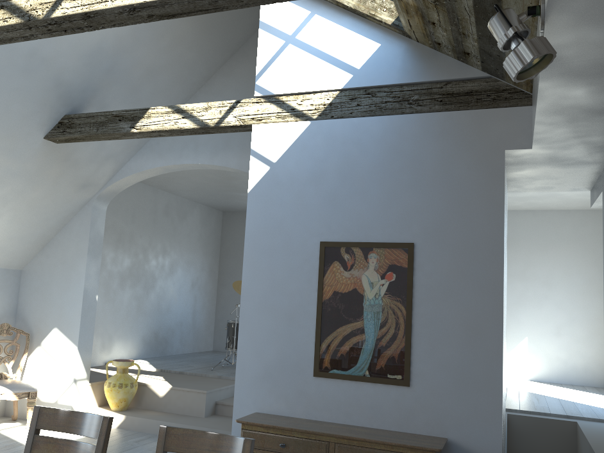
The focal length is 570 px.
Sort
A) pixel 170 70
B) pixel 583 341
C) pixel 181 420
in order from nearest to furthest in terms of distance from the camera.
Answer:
1. pixel 170 70
2. pixel 181 420
3. pixel 583 341

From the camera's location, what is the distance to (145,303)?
9.64 metres

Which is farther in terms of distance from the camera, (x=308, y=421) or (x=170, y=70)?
(x=170, y=70)

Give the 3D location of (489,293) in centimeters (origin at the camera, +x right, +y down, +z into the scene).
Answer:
(132, 47, 402)

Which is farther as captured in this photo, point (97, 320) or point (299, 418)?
point (97, 320)

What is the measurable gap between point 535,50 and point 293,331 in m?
2.85

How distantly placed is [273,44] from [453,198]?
2.06m

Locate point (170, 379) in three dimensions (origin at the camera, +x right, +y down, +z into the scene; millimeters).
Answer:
(-1763, 2060, 7601)

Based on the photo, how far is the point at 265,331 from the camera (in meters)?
4.57

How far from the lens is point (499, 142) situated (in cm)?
415

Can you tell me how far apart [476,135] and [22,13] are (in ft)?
10.2

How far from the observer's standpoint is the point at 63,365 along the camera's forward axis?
6761 millimetres

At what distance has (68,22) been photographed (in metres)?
3.22

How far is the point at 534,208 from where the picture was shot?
9.92 m

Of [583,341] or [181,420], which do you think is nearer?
[181,420]

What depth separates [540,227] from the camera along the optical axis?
9.98 m

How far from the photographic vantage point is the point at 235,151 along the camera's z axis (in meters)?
6.37

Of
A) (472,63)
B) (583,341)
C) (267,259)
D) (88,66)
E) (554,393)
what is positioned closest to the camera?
(472,63)

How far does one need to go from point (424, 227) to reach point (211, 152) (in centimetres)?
308

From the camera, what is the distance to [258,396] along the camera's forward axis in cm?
451

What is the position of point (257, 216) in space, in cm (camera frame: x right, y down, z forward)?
(-37, -8, 474)

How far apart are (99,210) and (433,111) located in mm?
4509

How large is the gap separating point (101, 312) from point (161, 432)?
654cm
